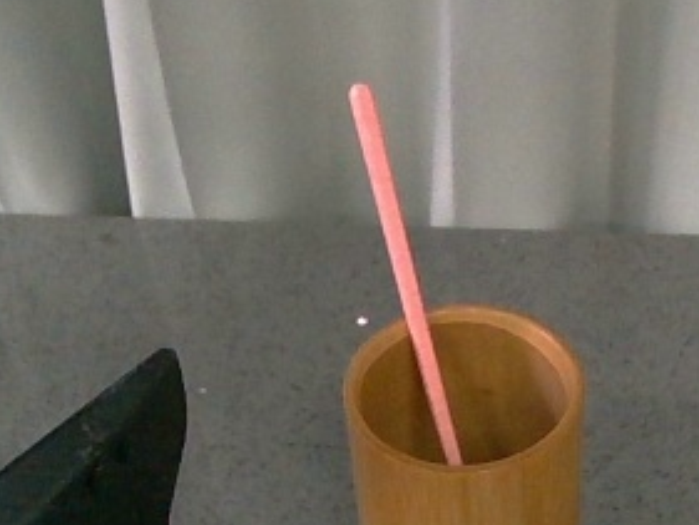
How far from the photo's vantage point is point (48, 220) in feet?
2.304

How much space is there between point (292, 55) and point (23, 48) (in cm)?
16.7

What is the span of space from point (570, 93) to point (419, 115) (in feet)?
0.324

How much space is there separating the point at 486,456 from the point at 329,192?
313mm

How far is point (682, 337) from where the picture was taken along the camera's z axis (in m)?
0.546

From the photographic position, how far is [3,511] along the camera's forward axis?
3.22 inches

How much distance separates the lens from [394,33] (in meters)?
0.604

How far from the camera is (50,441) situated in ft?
0.295

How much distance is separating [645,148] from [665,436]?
0.683 feet

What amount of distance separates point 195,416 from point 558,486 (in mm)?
253

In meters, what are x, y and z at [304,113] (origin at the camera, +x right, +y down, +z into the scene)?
(-0.028, -0.097, 0.648)

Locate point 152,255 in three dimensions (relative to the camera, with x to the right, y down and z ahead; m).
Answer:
(-0.123, -0.006, 0.656)

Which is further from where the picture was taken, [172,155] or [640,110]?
[172,155]

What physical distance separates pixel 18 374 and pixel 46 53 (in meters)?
0.205

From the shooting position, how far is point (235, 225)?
2.222 ft

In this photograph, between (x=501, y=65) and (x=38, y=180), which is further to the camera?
(x=38, y=180)

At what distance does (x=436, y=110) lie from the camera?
0.615 meters

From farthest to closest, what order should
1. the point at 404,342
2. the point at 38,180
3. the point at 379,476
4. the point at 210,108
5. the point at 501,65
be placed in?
the point at 38,180, the point at 210,108, the point at 501,65, the point at 404,342, the point at 379,476

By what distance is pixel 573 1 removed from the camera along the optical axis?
0.553 m

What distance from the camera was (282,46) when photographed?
0.613 meters

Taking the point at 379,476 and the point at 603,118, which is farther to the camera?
the point at 603,118

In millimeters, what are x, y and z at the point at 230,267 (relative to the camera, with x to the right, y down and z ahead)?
(-73, 2, 639)

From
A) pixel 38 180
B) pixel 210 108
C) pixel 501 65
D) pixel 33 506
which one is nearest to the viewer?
pixel 33 506
